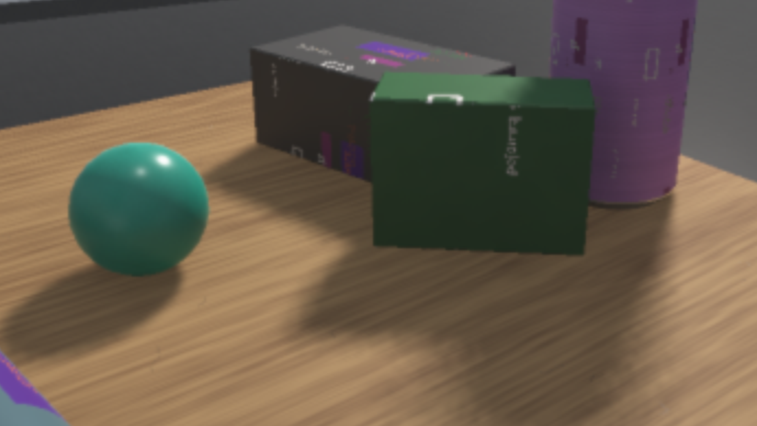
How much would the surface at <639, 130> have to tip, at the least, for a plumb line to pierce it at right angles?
90°
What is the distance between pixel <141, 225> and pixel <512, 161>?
11.8 cm
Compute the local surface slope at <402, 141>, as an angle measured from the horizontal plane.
90°
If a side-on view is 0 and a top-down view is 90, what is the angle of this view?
25°
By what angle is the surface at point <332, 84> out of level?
89°
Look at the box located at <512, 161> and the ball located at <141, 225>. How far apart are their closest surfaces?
5.4 cm
